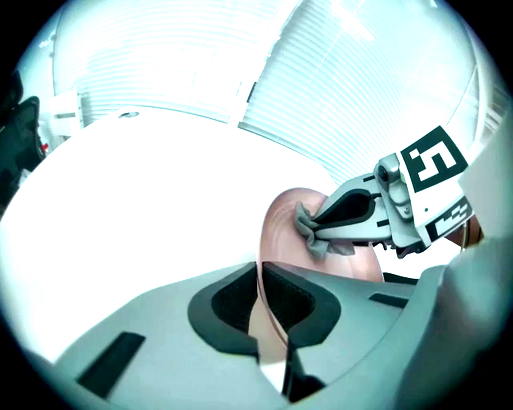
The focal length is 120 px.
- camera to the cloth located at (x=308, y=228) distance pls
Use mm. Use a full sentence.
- From where the picture was taken, the cloth located at (x=308, y=228) is about 160 mm away.
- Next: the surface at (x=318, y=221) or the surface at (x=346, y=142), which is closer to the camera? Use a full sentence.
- Depth-wise, of the surface at (x=318, y=221) and the surface at (x=346, y=142), the nearer is the surface at (x=318, y=221).
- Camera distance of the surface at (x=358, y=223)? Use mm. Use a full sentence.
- From the look of it, the surface at (x=358, y=223) is 110 mm from the camera.
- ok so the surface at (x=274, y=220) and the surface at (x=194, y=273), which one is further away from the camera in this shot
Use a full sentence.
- Of the surface at (x=274, y=220) and the surface at (x=194, y=273), the one farther from the camera is the surface at (x=274, y=220).
